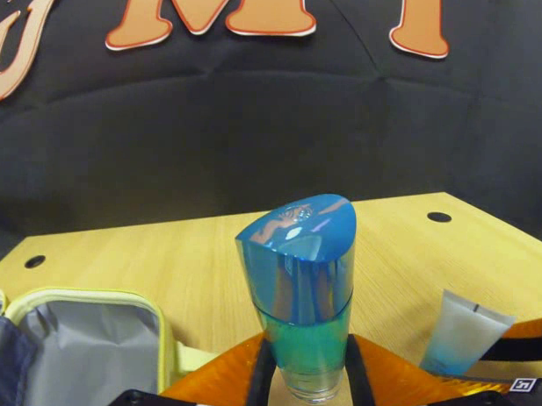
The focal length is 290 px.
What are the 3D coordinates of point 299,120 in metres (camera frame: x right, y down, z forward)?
(0.052, -0.181, 0.517)

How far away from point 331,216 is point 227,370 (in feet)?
0.281

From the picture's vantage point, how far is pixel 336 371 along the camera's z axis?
4.59 inches

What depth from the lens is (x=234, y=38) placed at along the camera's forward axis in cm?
41.8

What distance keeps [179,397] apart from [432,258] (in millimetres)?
416

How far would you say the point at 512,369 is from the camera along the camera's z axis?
6.04 inches

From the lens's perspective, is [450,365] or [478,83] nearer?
[450,365]

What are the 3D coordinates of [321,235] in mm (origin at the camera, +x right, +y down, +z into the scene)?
(15, 11, 82)

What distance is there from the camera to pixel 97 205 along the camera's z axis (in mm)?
540

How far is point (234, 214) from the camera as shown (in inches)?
23.38

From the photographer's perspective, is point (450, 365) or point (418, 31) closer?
point (450, 365)

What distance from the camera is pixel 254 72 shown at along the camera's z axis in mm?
456

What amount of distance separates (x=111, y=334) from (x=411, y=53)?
738 mm

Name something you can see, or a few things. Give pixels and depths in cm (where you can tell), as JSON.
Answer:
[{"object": "blue bottle", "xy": [304, 298], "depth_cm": 8.3}, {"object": "suitcase", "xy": [93, 351]}, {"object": "tube", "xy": [464, 331]}]

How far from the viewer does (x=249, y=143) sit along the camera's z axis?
1.719ft

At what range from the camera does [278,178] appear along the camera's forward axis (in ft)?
1.870

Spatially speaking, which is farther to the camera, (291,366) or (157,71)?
(157,71)

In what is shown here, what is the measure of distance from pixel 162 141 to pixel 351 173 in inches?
15.54
